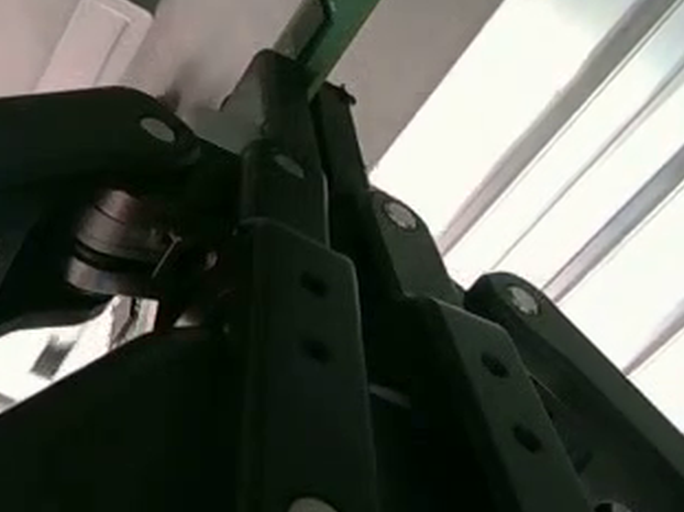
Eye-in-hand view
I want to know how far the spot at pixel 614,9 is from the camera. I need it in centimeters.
22.4 centimeters
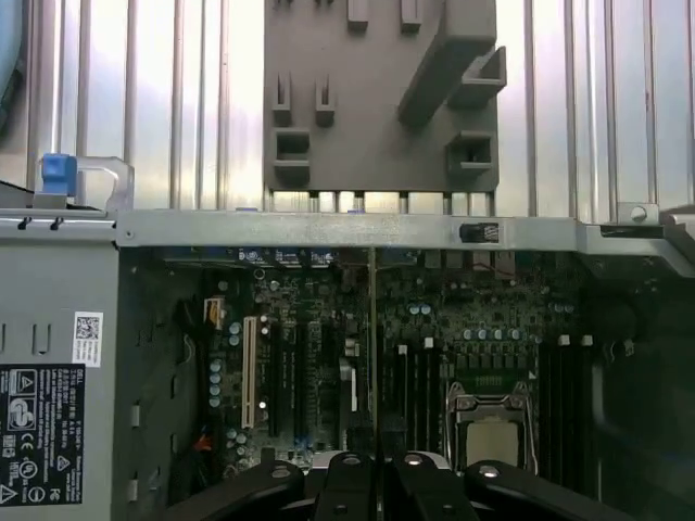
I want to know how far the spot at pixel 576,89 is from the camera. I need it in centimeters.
39.8 centimeters
